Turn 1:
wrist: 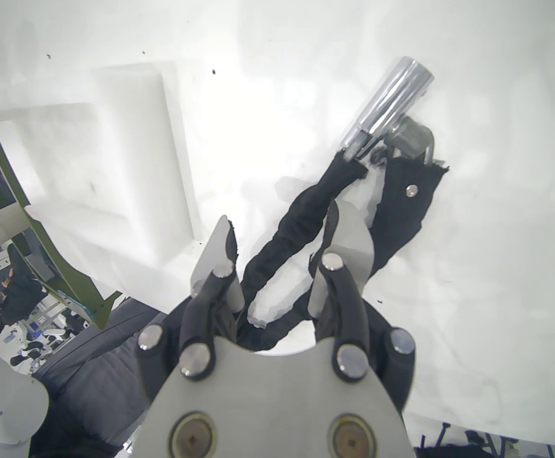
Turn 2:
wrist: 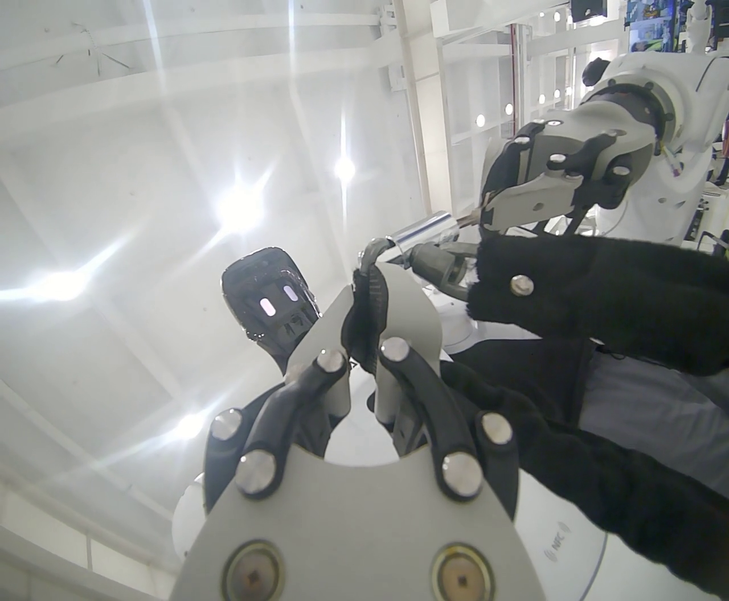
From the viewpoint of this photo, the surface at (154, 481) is 368.2 cm away.
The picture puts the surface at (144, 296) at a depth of 338.0 cm.
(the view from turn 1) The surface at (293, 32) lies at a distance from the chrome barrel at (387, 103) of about 6.6 cm.
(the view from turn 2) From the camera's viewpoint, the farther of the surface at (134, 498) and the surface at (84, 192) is the surface at (134, 498).
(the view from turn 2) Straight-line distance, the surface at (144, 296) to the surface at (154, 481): 269.6 cm.
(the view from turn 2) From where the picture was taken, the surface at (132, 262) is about 327.4 cm away.
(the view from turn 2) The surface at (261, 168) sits 374.3 cm from the camera.
